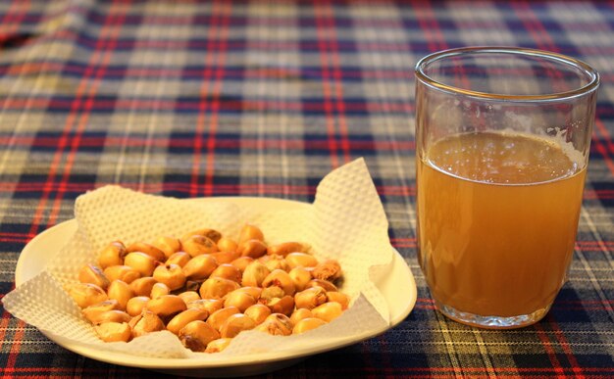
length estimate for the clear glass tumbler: 111 millimeters
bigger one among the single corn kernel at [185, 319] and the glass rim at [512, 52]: The glass rim
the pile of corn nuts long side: 111 millimeters
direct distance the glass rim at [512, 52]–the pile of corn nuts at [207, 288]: 161 millimeters
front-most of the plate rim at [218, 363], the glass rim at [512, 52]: The plate rim
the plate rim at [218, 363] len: 140 millimeters
